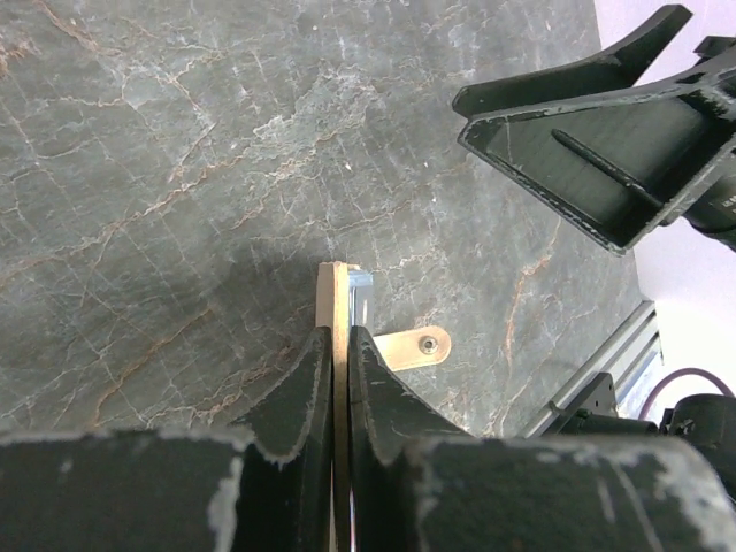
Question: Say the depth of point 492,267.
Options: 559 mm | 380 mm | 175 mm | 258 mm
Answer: 380 mm

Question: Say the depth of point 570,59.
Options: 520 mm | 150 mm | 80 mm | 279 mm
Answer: 520 mm

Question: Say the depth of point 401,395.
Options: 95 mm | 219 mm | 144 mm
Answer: 95 mm

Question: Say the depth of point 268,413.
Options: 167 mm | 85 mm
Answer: 85 mm

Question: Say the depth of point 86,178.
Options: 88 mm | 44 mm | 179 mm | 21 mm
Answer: 179 mm

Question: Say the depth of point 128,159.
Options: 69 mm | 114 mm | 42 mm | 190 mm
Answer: 190 mm

